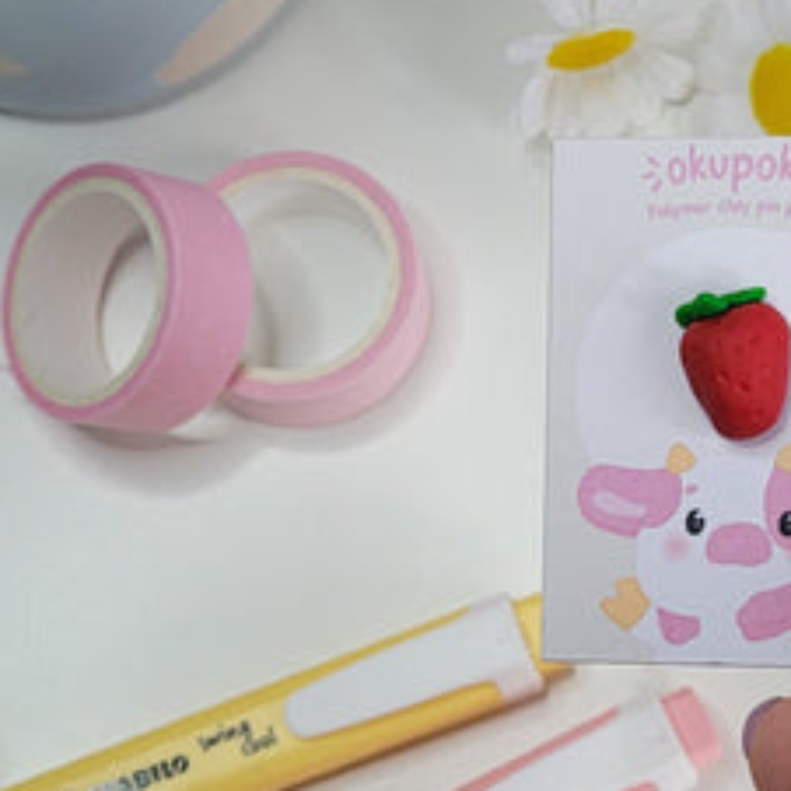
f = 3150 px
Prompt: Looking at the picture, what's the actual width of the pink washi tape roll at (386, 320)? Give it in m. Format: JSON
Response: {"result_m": 0.039}

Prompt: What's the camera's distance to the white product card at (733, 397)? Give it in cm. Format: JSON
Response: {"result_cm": 42.4}

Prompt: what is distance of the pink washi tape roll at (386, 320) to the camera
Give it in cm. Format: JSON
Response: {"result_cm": 47.6}

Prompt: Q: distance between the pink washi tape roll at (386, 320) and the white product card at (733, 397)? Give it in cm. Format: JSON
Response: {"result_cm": 7.5}

